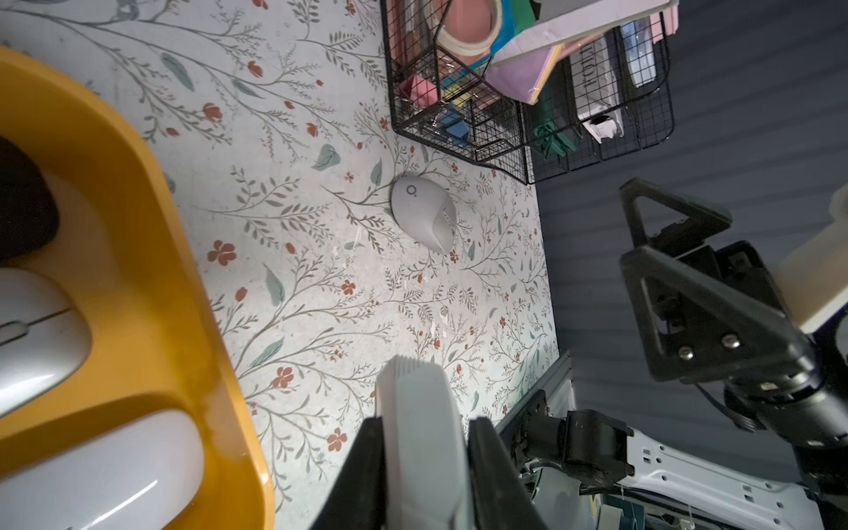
[request] Along the viewing direction, how far away is the white mouse located at (422,205)? [cm] Digits only.
[reply] 32.7
[request] open gripper how much for the white mouse located at (422,205)? [cm] Digits only.
[reply] 8.4
